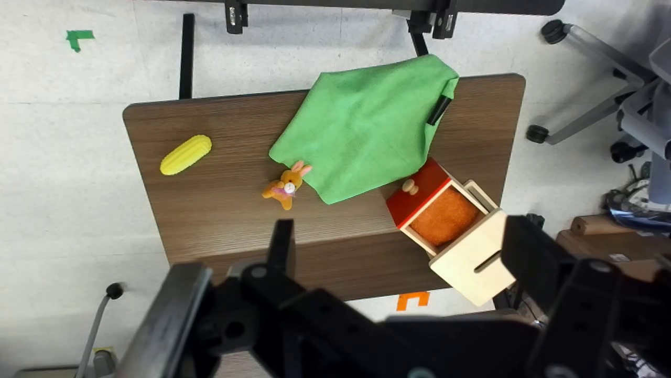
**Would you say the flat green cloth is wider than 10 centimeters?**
Yes

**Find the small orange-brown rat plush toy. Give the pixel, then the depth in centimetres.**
<281, 190>, 63.4 centimeters

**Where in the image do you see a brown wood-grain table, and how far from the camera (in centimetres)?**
<225, 215>, 67.0 centimeters

